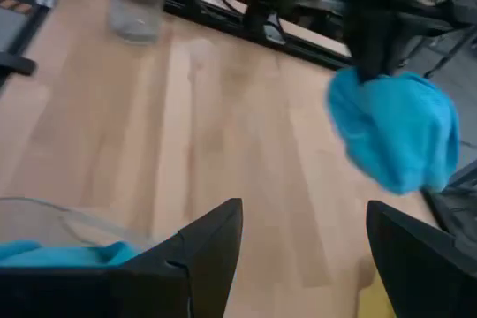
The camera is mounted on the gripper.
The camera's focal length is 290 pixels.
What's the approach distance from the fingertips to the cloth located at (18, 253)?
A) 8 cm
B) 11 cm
A)
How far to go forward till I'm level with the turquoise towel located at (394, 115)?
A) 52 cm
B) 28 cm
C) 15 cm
C)
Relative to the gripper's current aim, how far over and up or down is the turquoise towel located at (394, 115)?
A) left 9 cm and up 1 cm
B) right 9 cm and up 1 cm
B)
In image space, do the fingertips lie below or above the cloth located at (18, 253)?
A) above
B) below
A)
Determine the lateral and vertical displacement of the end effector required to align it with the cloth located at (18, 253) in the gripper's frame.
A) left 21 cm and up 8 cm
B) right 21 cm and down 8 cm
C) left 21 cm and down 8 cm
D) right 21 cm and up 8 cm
C)
